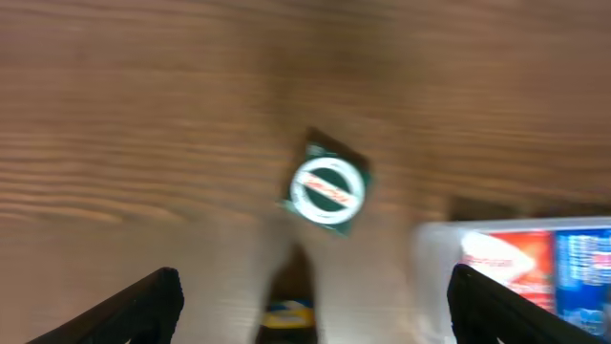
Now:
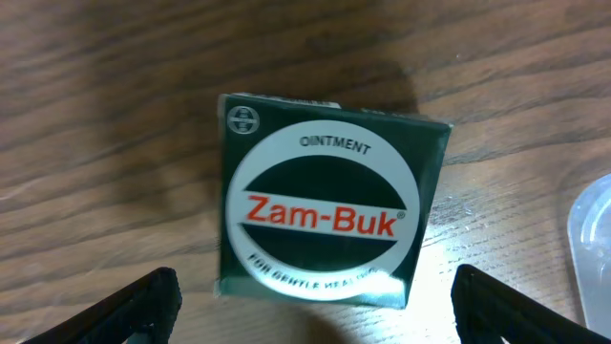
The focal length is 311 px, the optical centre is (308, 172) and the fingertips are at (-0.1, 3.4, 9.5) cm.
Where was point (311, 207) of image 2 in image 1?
[325, 185]
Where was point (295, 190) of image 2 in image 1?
[321, 177]
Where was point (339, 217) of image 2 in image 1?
[331, 190]
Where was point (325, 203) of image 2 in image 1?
[329, 184]
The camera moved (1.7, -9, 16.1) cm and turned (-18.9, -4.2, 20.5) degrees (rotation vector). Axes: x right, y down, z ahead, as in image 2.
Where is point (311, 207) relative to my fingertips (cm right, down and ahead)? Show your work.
Same point in image 1: (325, 185)
Lens distortion: small
Without the rotation = (325, 185) rotated by (18.9, 4.2, -20.5) degrees = (334, 70)
Parallax in y = 70 − 207 = -137 px
Pixels from centre = 70 − 172 = -102 px
Depth = (focal length × move down − pixels from centre × move ahead) / parallax = (311 × (-9) − (-102) × 16.1) / (-137) = (-2799 − (-1642.2)) / (-137) = -1156.8 / (-137) = 8.4 cm
Right of the camera = (x − centre x) × depth / focal length = (311 − 308) × 8.4 / 311 = 0.1 cm
Down from the camera = (y − centre y) × depth / focal length = (207 − 172) × 8.4 / 311 = 0.9 cm
From the fingertips = (right, down, depth) − fingertips = (0.1, 0.9, 8.4) − (-0.1, 3.4, 9.5) = (0.2, -2.5, -1.1) cm
Between the fingers? no
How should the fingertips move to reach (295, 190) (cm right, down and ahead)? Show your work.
Same point in image 1: (321, 177)
Lens distortion: small
Without the rotation = (321, 177) rotated by (18.9, 4.2, -20.5) degrees = (327, 63)
Parallax in y = 63 − 190 = -127 px
Pixels from centre = 63 − 172 = -109 px
Depth = (focal length × move down − pixels from centre × move ahead) / parallax = (311 × (-9) − (-109) × 16.1) / (-127) = (-2799 − (-1754.9)) / (-127) = -1044.1 / (-127) = 8.2 cm
Right of the camera = (x − centre x) × depth / focal length = (295 − 308) × 8.2 / 311 = -0.3 cm
Down from the camera = (y − centre y) × depth / focal length = (190 − 172) × 8.2 / 311 = 0.5 cm
From the fingertips = (right, down, depth) − fingertips = (-0.3, 0.5, 8.2) − (-0.1, 3.4, 9.5) = (-0.2, -2.9, -1.3) cm
Between the fingers? no
